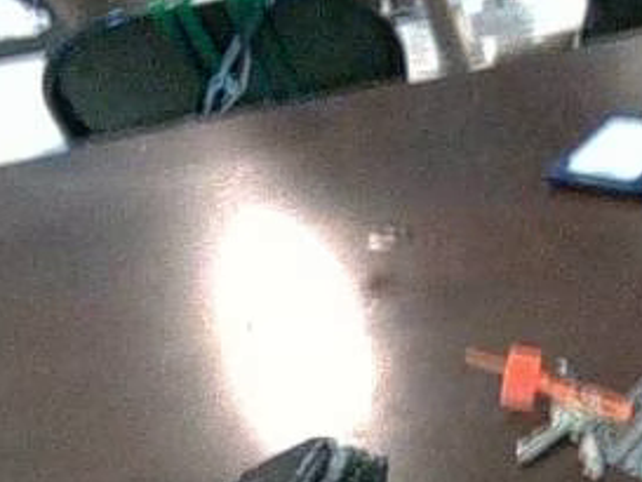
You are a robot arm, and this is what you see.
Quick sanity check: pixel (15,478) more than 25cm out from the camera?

yes

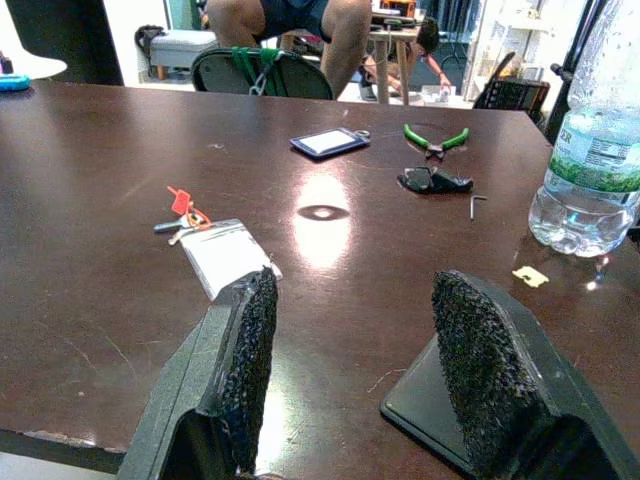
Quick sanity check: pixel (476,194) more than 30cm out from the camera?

yes

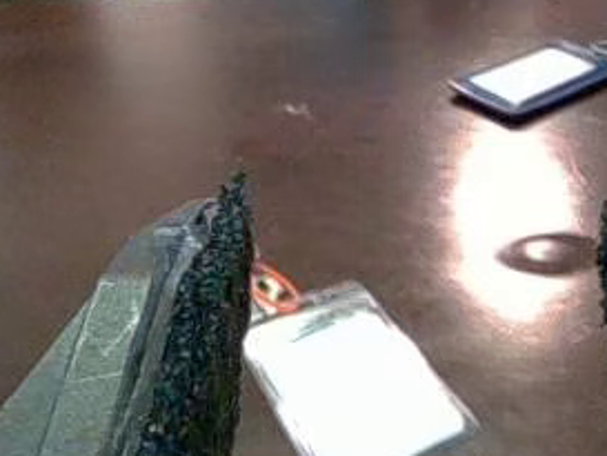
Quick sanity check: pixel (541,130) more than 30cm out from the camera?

yes

